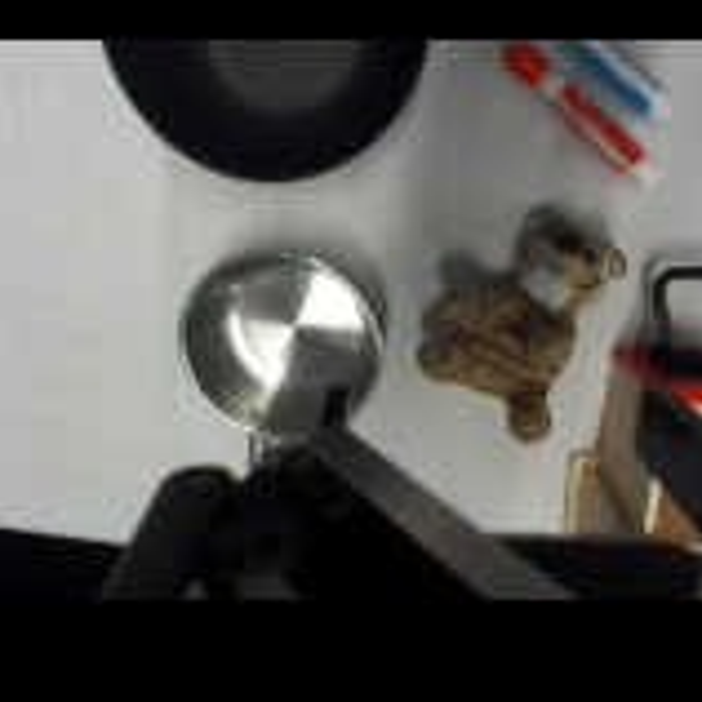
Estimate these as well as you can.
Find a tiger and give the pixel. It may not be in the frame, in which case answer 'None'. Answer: (517, 322)
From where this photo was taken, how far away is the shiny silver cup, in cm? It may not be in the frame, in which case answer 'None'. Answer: 40.4 cm.
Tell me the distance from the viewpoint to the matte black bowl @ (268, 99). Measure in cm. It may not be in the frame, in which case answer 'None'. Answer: 34.4 cm.
